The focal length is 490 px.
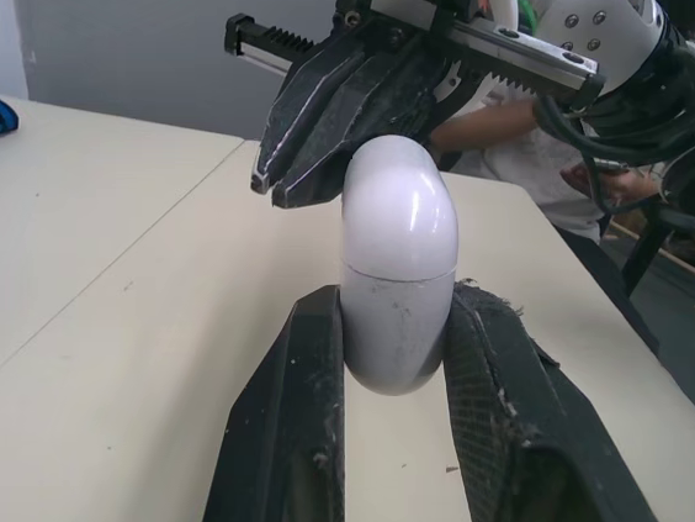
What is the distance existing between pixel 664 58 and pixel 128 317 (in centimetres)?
30.8

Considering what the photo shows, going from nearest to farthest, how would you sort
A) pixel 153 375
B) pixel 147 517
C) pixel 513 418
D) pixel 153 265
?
pixel 513 418, pixel 147 517, pixel 153 375, pixel 153 265

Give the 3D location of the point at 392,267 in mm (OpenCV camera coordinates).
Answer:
(7, 1, 77)

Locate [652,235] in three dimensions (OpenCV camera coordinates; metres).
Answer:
(0.577, -0.049, 0.906)

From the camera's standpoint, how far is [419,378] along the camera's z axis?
0.084 meters

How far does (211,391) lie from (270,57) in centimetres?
16.4

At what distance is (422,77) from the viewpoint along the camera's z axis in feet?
0.450

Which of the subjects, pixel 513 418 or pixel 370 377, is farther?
pixel 370 377

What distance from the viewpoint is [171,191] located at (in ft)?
1.480

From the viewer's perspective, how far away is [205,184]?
1.574ft

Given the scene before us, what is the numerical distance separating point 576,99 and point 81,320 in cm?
27.0

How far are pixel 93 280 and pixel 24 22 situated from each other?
1.971 ft

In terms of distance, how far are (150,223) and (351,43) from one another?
30.2cm

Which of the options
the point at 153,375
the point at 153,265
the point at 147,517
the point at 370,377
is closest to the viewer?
the point at 370,377

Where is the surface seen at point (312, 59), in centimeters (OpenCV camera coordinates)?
(-0.9, -5.0, 12.2)

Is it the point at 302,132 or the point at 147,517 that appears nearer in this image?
the point at 302,132

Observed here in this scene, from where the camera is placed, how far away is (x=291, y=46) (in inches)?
6.32

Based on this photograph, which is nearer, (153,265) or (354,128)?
(354,128)

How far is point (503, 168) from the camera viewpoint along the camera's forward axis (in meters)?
0.970

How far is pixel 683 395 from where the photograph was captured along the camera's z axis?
0.306 meters

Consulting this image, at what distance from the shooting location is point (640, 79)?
225 mm

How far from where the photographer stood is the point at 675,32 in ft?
0.730

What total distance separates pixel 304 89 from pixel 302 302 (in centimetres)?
5.2
